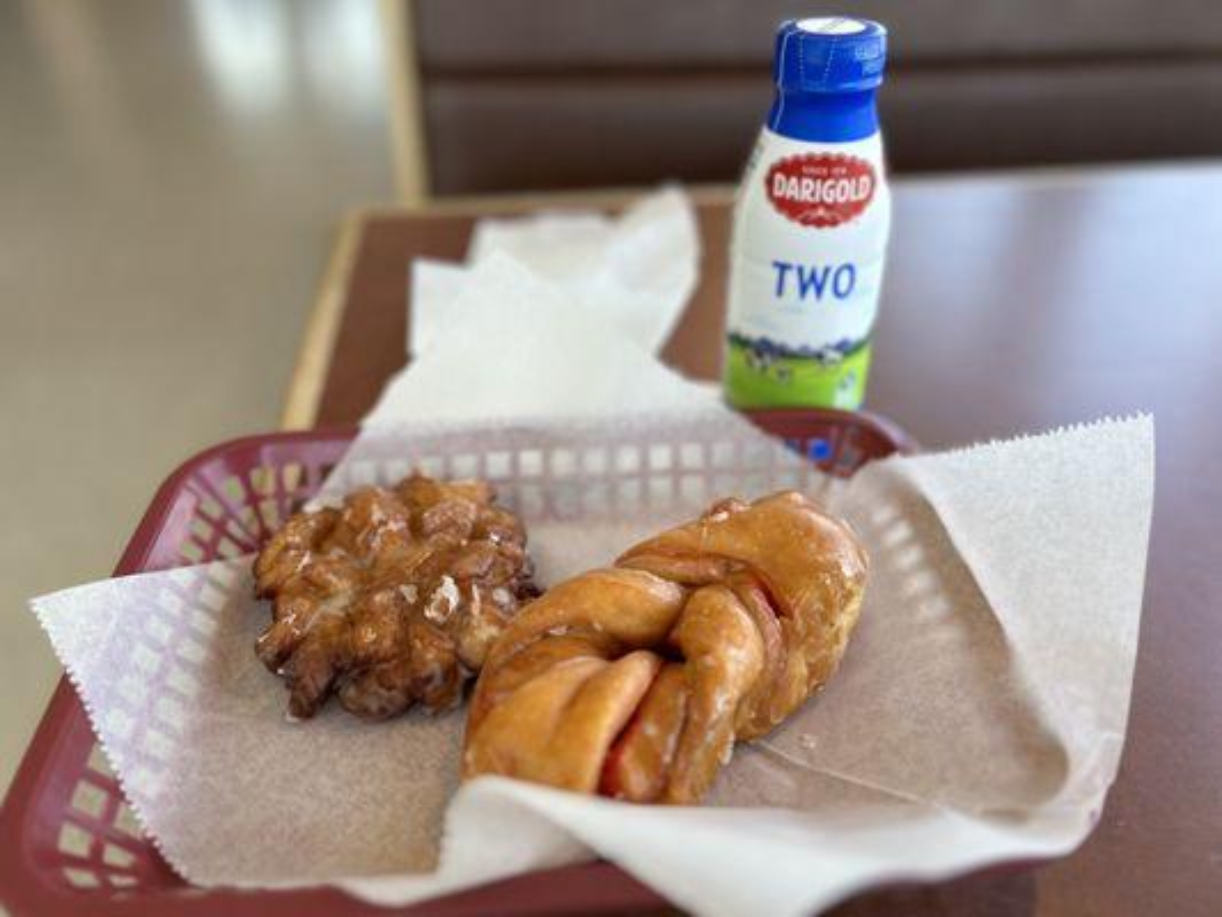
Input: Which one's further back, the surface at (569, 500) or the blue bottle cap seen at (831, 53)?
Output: The surface at (569, 500), I'd say.
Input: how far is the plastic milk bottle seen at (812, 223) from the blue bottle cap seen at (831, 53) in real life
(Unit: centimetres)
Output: The distance is about 6.9 cm.
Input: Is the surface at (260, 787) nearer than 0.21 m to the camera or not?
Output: no
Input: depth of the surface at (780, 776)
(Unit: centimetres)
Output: The camera is 52.2 cm from the surface at (780, 776).
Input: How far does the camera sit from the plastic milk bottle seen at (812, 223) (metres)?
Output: It's 0.590 m away.
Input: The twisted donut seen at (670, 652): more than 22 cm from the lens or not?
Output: yes
